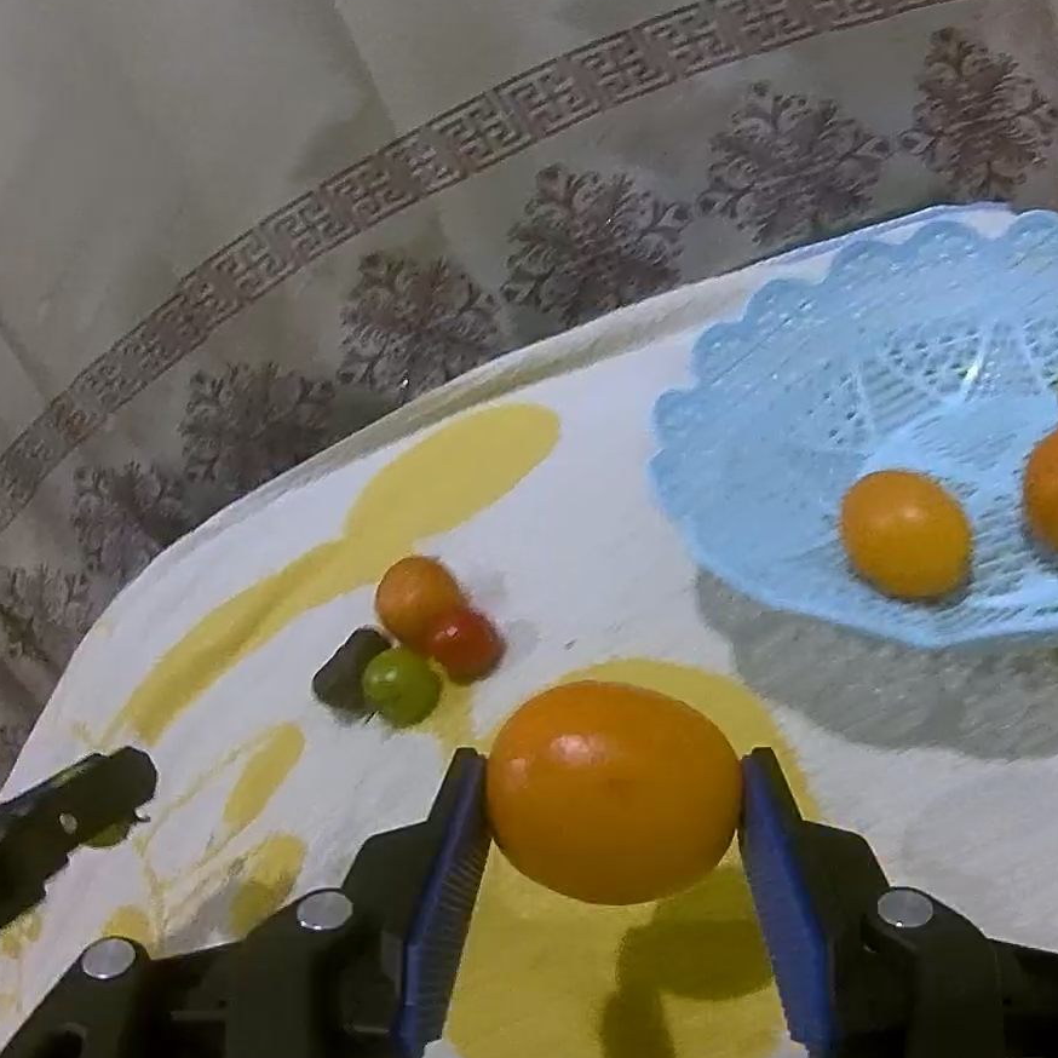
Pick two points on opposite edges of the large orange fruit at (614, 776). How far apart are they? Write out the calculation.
True span: about 3.6 cm
Endpoints: (595, 903), (629, 685)
Span in the image = sqrt((629 - 595)^2 + (903 - 685)^2) = 221 px
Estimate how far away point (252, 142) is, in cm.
41.8
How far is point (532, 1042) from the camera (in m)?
0.171
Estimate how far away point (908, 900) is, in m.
0.076
